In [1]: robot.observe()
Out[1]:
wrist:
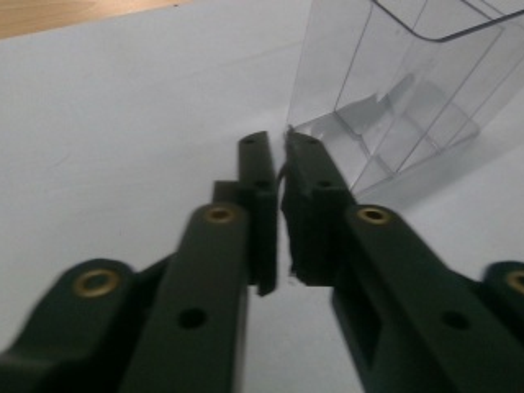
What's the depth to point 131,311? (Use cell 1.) 5.9 cm
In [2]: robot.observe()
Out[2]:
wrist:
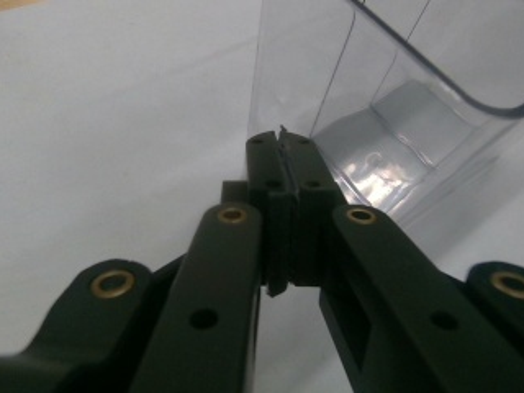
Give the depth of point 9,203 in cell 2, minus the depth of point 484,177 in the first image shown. -7.9 cm
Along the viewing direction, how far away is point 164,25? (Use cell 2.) 20.1 cm
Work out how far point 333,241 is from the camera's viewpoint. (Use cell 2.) 8.0 cm
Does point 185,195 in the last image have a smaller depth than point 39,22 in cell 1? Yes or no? Yes
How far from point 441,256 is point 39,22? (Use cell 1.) 33.8 cm
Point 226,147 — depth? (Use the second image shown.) 16.6 cm
